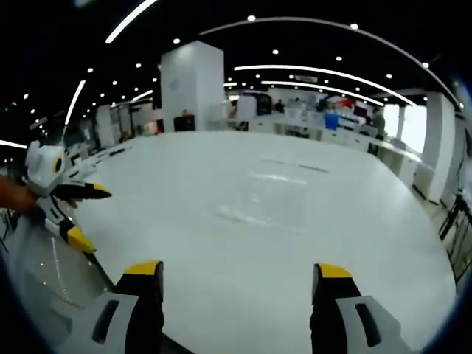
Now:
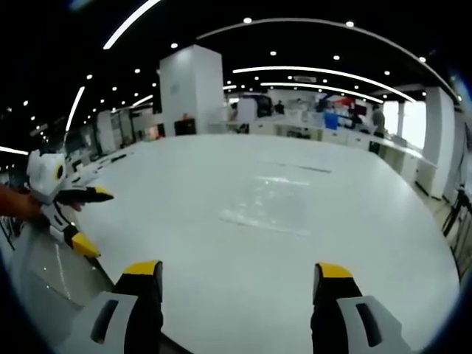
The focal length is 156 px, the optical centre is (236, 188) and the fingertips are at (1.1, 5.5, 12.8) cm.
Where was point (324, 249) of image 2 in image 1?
[320, 248]
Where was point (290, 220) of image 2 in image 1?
[288, 218]
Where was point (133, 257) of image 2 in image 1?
[131, 254]
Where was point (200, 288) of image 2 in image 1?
[198, 286]
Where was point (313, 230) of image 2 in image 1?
[310, 228]
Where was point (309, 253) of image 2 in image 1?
[305, 251]
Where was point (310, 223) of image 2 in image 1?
[307, 222]
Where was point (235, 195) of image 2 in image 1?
[232, 192]
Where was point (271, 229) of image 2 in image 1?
[268, 227]
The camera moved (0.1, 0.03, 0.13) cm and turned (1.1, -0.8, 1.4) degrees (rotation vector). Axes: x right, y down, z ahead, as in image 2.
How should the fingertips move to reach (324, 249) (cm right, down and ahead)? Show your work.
In image 1: (320, 248)
Lens distortion: too large to triangulate
Estimated depth ≈ 21.3 cm
Right of the camera ≈ 14.3 cm
Down from the camera ≈ 10.1 cm
Offset = (right, down, depth) - fingertips = (14.3, 10.1, 21.3) - (1.1, 5.5, 12.8) = (13.2, 4.6, 8.5) cm
Between the fingers? no
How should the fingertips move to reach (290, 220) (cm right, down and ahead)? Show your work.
In image 1: (288, 218)
Lens distortion: small
Corrected for the turn = (288, 218) rotated by (-1.1, 0.8, -1.4) degrees = (291, 220)
Shift in x = 291 - 290 = 1 px, too small to triangulate
Estimated depth ≈ 28.9 cm
Right of the camera ≈ 10.6 cm
Down from the camera ≈ 6.2 cm
Offset = (right, down, depth) - fingertips = (10.6, 6.2, 28.9) - (1.1, 5.5, 12.8) = (9.5, 0.7, 16.1) cm
Between the fingers? no
